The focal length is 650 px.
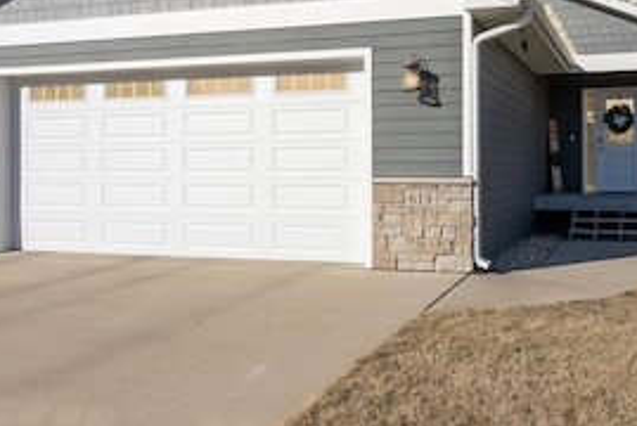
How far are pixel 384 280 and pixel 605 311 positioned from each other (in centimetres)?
263

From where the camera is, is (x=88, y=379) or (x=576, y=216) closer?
(x=88, y=379)

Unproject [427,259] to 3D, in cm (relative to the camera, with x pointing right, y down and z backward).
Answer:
(136, 55, -784)

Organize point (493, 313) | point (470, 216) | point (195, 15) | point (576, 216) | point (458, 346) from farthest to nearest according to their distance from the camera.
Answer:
point (576, 216), point (195, 15), point (470, 216), point (493, 313), point (458, 346)

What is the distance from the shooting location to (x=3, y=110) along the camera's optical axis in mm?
11018

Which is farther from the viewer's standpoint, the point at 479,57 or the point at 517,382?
the point at 479,57

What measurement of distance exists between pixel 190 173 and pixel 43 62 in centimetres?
285

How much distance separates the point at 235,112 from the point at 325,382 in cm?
544

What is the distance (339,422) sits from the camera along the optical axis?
375cm

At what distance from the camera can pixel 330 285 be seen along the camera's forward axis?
737 cm

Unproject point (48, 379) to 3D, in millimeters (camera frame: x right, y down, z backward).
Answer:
(-1715, 1096, -5044)

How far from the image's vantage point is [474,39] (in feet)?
24.3

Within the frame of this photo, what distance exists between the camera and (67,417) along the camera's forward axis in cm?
435

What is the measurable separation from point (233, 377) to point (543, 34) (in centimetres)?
641

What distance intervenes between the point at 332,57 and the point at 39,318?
165 inches

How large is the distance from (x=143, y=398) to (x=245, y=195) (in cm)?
487

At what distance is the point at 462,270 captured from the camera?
766 cm

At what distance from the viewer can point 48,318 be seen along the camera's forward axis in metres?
6.76

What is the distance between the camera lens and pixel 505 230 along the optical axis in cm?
925

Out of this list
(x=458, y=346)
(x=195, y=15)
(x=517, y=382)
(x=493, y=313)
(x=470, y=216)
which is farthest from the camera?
(x=195, y=15)

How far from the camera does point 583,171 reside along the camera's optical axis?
1268 centimetres

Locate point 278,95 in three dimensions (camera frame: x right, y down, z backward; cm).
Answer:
(-45, -157, -884)

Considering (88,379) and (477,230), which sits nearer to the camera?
(88,379)
